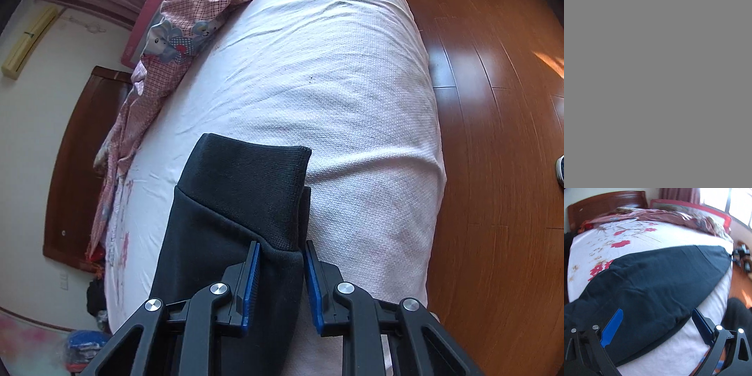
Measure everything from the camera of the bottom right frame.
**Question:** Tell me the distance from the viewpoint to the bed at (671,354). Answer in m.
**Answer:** About 0.124 m

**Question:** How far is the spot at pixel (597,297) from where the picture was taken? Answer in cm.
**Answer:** About 15.8 cm

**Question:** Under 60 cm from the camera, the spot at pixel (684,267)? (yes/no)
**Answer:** Yes

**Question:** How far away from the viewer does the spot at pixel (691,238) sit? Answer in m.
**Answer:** About 0.530 m

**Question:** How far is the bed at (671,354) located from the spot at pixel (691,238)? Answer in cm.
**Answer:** About 63.1 cm

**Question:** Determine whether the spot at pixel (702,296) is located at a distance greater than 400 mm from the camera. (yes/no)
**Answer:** No

